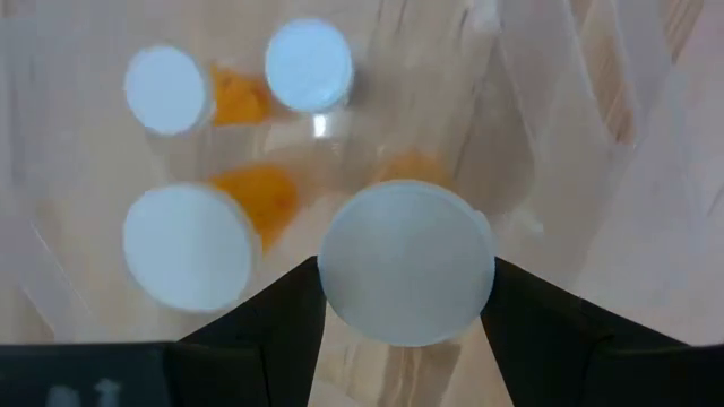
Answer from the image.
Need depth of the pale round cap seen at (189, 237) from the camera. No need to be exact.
11 centimetres
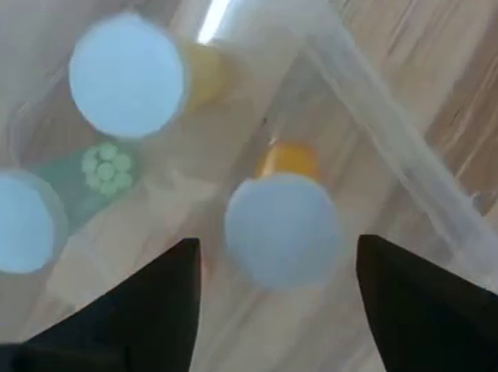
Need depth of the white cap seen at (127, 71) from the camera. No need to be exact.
10 centimetres
